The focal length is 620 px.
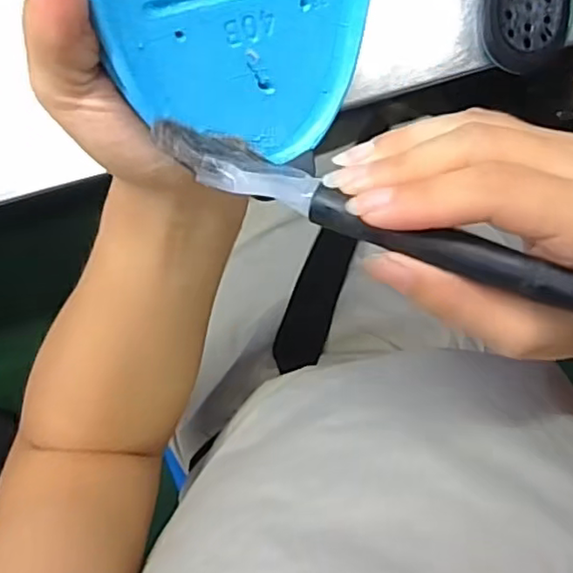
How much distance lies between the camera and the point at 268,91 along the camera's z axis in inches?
8.47

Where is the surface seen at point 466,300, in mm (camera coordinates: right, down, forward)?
(55, 4, 184)

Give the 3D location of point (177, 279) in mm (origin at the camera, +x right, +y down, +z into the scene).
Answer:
(-43, -5, 267)

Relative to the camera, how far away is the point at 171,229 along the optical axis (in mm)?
249

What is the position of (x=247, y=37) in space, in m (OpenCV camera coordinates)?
(-0.013, -0.084, 0.202)

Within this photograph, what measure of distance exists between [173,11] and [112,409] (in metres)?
0.19

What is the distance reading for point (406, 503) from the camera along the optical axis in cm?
22.2

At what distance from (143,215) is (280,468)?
0.377 ft

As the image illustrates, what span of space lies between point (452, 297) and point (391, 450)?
0.09 metres

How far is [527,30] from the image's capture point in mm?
465

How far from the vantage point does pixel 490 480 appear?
228 mm

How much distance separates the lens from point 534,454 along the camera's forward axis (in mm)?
244

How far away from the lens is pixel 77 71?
0.19 metres

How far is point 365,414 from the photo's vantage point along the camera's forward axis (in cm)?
27.8

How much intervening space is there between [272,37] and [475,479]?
17.4 cm

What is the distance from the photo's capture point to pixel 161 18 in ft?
0.61
